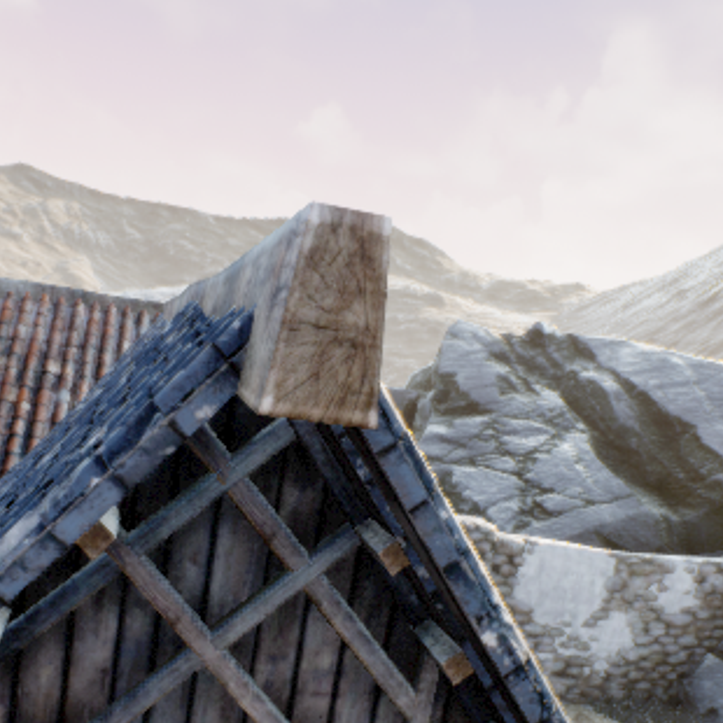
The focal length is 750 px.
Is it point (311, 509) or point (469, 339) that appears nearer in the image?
point (311, 509)

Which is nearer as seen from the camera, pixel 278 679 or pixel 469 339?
pixel 278 679

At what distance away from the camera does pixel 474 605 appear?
2.09 m

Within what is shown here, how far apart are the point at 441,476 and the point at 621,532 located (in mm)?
4394

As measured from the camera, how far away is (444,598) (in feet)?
7.10

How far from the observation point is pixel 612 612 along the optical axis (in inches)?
541

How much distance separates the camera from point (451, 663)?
7.30 feet

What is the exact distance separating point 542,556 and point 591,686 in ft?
9.51

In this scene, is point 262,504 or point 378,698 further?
point 378,698

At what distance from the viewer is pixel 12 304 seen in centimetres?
825

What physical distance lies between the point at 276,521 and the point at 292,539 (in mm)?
84

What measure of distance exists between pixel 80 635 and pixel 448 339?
2327 cm

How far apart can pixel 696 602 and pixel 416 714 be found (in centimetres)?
1367

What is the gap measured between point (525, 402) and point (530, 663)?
63.6ft

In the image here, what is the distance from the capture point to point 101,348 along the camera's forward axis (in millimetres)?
8219

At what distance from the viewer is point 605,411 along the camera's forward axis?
2058 cm

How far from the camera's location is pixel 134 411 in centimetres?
194

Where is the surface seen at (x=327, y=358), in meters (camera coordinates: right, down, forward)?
(-0.07, 0.00, 1.49)

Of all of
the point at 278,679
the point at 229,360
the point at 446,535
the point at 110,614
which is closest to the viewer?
the point at 229,360

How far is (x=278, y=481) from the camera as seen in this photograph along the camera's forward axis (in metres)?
2.34

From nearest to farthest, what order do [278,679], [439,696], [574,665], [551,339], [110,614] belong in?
[110,614], [278,679], [439,696], [574,665], [551,339]

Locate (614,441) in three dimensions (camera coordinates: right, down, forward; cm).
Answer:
(642, 222, 1992)

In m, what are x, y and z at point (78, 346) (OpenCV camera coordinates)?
(-3.19, -0.14, 8.17)
